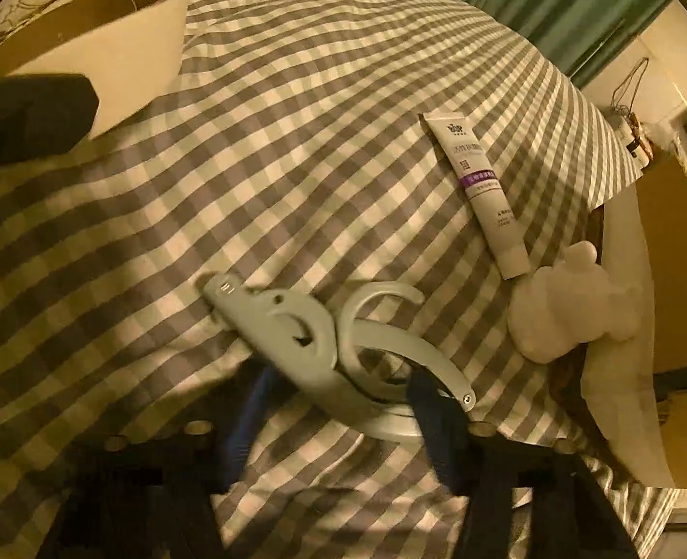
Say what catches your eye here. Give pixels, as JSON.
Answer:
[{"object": "pale folding hanger", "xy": [331, 351]}]

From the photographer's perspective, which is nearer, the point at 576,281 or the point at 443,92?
the point at 576,281

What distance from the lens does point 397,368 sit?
10.9 cm

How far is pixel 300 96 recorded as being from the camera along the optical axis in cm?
13.3

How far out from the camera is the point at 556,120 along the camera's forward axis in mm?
223

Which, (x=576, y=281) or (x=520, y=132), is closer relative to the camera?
(x=576, y=281)

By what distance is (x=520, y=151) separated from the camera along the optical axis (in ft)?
0.586

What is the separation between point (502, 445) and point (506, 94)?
0.916ft

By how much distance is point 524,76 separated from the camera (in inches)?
9.30

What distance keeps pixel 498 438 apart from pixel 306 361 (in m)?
0.066

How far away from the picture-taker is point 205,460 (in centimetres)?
5.8

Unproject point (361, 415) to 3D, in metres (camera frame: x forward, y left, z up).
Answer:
(0.092, -0.006, -0.045)

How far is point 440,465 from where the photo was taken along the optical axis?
0.067 meters

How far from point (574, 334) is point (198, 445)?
145 mm

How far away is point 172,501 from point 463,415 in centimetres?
8.3

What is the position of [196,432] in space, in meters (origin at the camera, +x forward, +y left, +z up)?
(0.064, 0.039, -0.040)

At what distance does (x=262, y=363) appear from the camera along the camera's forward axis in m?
0.094

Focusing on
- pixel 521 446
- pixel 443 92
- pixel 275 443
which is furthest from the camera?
pixel 443 92
